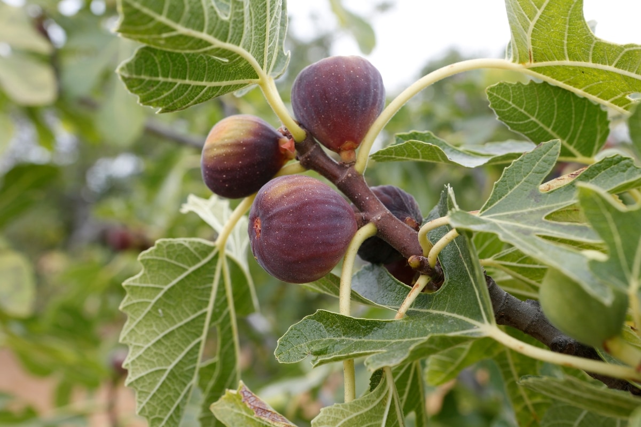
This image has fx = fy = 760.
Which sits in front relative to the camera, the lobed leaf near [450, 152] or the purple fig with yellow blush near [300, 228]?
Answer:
The purple fig with yellow blush is nearer the lens.
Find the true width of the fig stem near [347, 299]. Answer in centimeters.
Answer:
That'd be about 0.5 cm.
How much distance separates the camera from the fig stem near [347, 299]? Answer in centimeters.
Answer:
Roughly 31.8 cm.
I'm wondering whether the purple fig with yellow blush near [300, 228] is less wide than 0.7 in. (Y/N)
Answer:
N.
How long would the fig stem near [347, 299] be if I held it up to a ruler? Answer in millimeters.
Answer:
It's about 74 mm long.
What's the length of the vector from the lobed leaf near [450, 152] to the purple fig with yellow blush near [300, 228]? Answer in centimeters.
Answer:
I'd say 10.4 cm.
